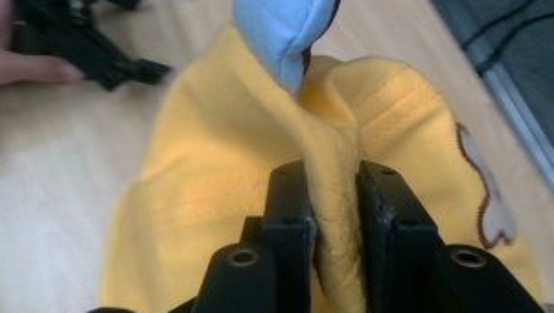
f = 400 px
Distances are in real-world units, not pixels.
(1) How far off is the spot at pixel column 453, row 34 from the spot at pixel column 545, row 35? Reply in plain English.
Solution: That's roughly 13.4 in.
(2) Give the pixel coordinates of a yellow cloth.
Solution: column 335, row 234
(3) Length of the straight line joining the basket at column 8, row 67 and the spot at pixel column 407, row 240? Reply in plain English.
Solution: I can't spot any basket.
